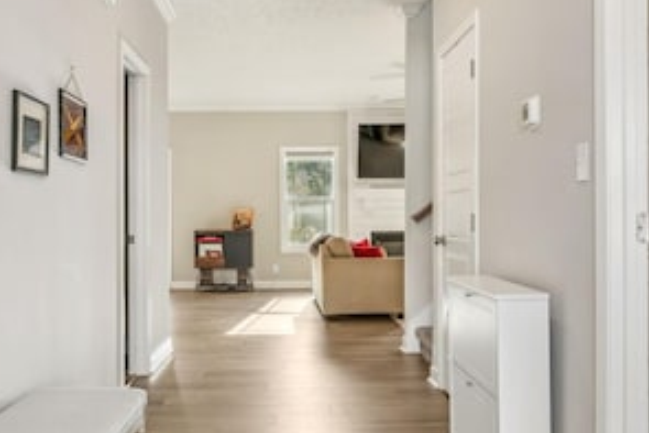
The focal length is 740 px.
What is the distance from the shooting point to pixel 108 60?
3818 mm

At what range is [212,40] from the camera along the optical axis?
21.8ft

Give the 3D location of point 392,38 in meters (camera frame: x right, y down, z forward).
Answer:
(0.60, -1.56, 6.58)

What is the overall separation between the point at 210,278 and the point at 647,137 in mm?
8955

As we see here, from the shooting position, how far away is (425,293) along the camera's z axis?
5742mm

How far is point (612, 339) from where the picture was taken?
214 centimetres

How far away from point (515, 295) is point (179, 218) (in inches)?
346

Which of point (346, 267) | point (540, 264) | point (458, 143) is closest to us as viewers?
point (540, 264)

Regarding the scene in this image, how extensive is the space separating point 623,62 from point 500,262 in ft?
4.21

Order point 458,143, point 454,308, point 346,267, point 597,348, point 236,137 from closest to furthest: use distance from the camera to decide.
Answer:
1. point 597,348
2. point 454,308
3. point 458,143
4. point 346,267
5. point 236,137

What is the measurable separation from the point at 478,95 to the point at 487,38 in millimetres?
275

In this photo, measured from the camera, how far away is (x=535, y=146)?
9.10ft

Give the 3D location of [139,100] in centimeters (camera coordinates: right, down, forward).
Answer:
(-121, -76, 489)

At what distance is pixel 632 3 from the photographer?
2152mm

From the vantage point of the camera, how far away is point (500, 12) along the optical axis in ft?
10.6

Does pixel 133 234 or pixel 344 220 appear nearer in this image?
pixel 133 234

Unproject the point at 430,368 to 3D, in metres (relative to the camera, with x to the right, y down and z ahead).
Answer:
(0.72, 1.04, 5.04)

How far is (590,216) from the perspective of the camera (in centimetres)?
226

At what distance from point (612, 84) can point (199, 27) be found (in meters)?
4.58

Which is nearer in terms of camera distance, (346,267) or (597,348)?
(597,348)

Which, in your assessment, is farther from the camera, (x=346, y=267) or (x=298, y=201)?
(x=298, y=201)

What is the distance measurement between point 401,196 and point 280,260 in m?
2.02

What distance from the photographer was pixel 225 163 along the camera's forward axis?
1093 centimetres
